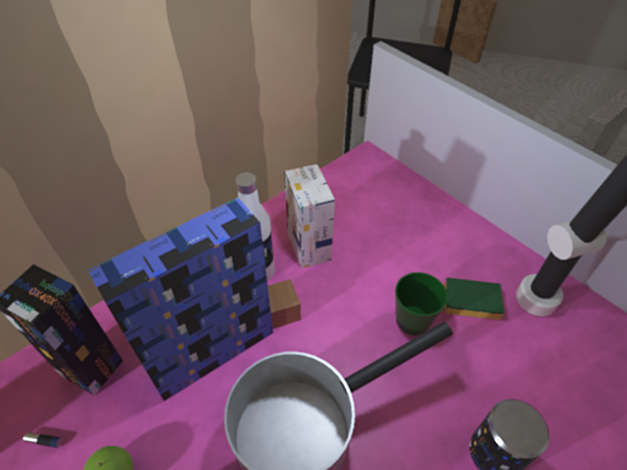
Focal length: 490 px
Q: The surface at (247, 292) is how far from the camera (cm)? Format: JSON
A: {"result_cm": 68.9}
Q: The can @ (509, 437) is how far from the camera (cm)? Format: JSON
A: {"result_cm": 60.5}
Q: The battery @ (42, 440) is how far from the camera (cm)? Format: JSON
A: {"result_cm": 69.3}
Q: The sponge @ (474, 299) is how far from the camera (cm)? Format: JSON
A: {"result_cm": 83.5}
